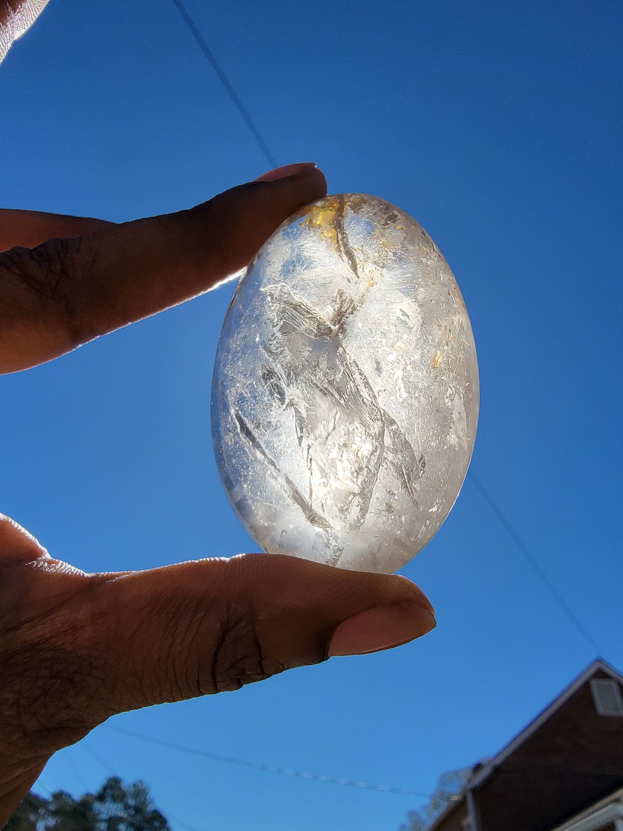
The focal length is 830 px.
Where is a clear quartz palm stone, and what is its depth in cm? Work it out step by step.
Pixel: (345, 387)
Edges: (341, 566), (355, 193)
Apparent size = √((355 − 341)² + (566 − 193)²) = 373 px
True size ≈ 6.4 cm
Distance = focal length × true size ÷ apparent size = 830 × 6.4 ÷ 373 = 14.2 cm
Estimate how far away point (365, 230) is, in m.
0.151
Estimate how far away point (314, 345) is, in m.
0.140
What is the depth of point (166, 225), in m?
0.146
